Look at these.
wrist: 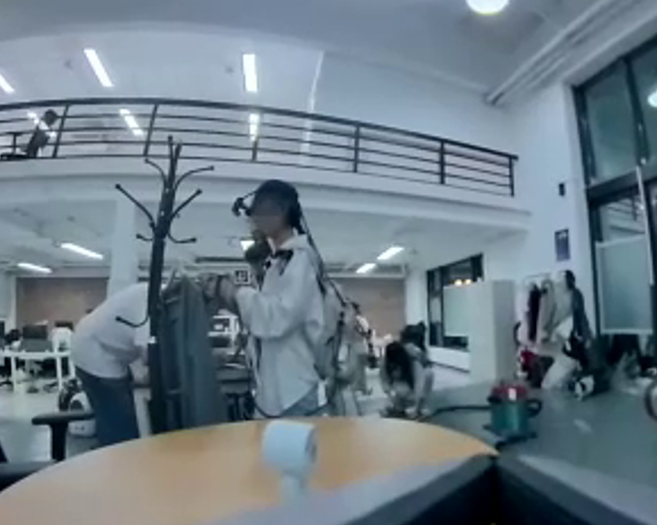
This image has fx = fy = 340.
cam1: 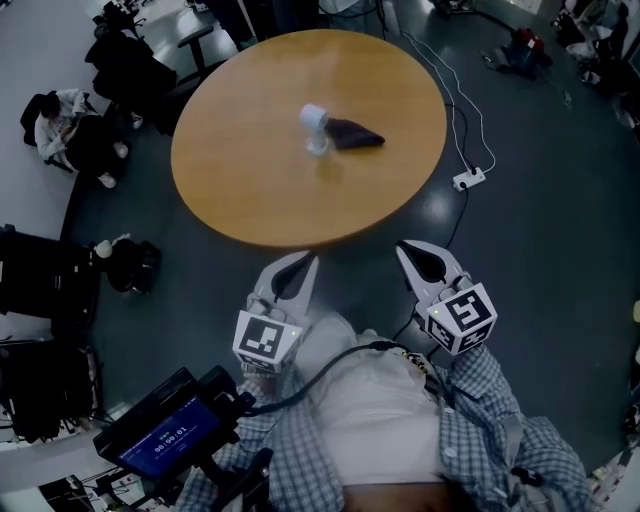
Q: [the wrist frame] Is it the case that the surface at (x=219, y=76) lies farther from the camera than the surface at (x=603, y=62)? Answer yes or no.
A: yes
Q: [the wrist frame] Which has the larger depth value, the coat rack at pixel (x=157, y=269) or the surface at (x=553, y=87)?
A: surface at (x=553, y=87)
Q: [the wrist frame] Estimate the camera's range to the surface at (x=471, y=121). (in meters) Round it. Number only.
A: 4.7
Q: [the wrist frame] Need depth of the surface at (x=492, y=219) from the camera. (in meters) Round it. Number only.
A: 4.2
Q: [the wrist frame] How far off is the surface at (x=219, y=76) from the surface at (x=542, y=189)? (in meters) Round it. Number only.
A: 5.4
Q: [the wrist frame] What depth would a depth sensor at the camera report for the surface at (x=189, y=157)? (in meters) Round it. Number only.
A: 3.9
